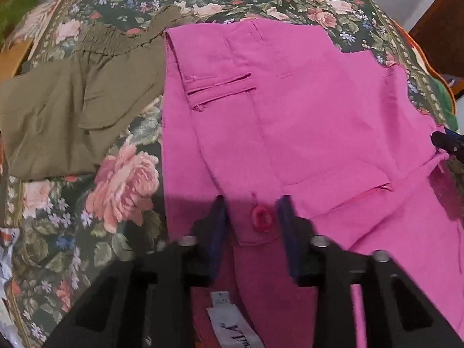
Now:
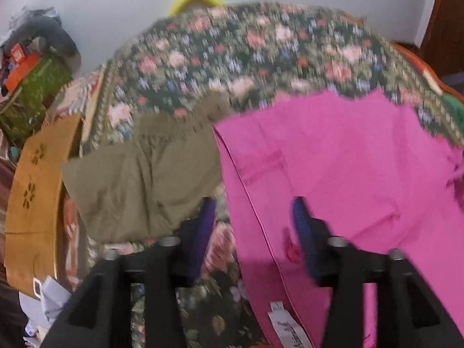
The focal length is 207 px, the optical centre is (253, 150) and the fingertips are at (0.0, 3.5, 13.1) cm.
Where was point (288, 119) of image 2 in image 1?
[263, 39]
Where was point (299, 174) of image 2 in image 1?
[272, 110]
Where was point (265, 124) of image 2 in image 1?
[234, 38]
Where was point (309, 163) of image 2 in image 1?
[286, 98]
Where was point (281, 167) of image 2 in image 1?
[248, 96]
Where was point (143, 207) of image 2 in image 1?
[67, 134]
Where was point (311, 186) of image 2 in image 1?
[286, 128]
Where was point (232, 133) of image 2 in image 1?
[188, 41]
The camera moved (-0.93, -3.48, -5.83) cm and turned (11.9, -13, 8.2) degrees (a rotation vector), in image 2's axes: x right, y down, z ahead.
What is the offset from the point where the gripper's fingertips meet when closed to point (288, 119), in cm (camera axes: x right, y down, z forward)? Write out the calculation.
Match in image 1: (263, 39)
Lens distortion: too large to triangulate
Depth by eye ≈ 23.1 cm
Right of the camera = (x - centre x) · depth / focal length = (288 - 253) · 23.1 / 207 = 3.9 cm
Down from the camera = (y - centre y) · depth / focal length = (119 - 150) · 23.1 / 207 = -3.5 cm
Offset = (right, down, depth) - fingertips = (3.9, -3.5, 23.1) - (0.0, 3.5, 13.1) = (3.9, -7.0, 10.0) cm
Between the fingers? no
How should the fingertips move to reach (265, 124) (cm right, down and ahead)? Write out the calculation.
Match in image 1: (234, 38)
Lens distortion: too large to triangulate
Depth by eye ≈ 22.4 cm
Right of the camera = (x - centre x) · depth / focal length = (265 - 253) · 22.4 / 207 = 1.3 cm
Down from the camera = (y - centre y) · depth / focal length = (124 - 150) · 22.4 / 207 = -2.8 cm
Offset = (right, down, depth) - fingertips = (1.3, -2.8, 22.4) - (0.0, 3.5, 13.1) = (1.3, -6.3, 9.3) cm
Between the fingers? no
